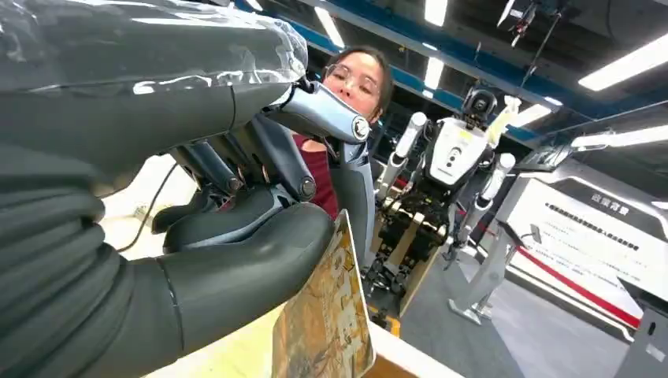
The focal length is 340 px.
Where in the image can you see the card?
(327, 314)

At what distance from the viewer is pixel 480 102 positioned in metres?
1.97
